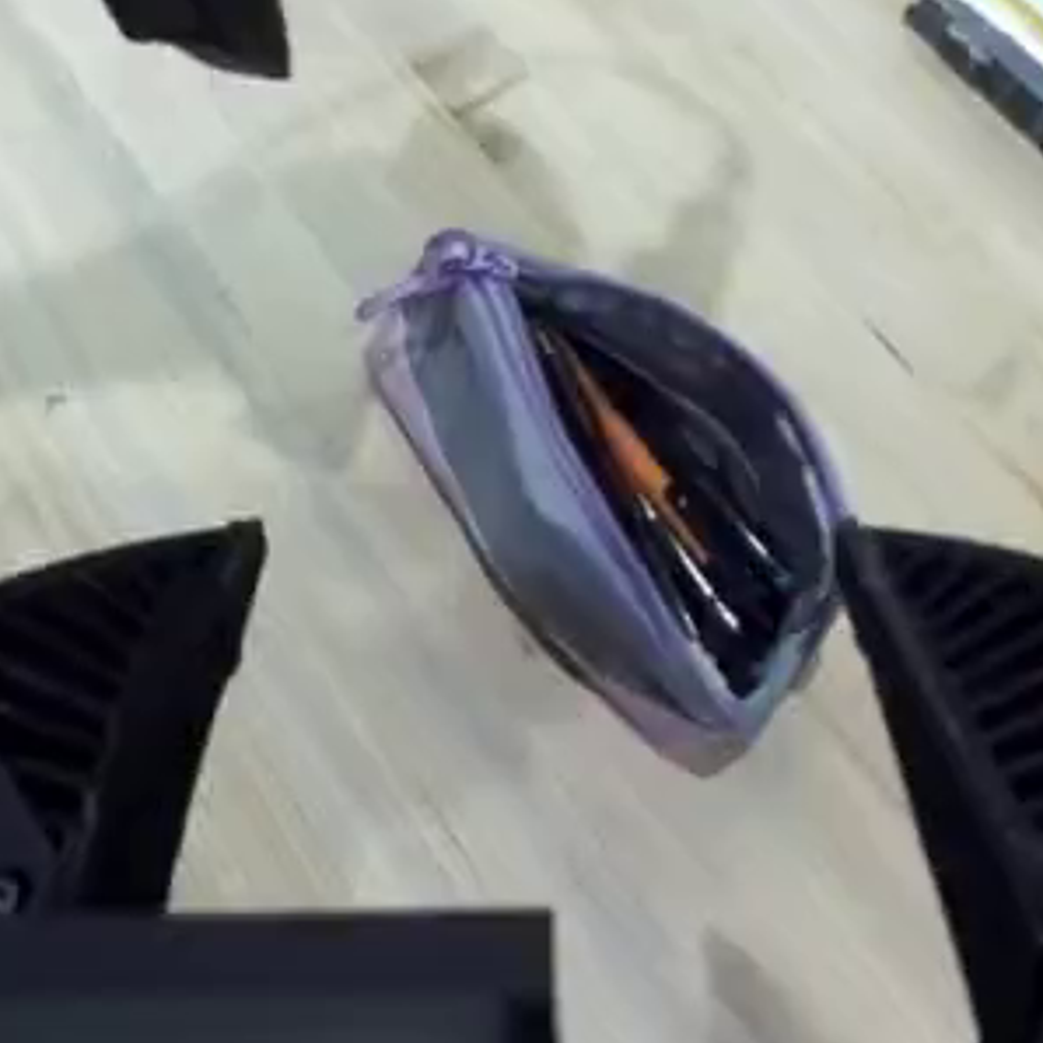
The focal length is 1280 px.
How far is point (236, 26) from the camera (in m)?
0.324
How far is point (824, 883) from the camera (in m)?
0.463
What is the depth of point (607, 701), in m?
0.487
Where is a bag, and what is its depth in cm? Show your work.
Pixel: (495, 316)
Edge pixels: (420, 260), (810, 671)
Size in the image = √((810 - 420)² + (671 - 260)²) = 567 px
Physical size ≈ 21.1 cm
Depth = focal length × physical size / size in the image = 1280 × 21.1 / 567 = 47.6 cm
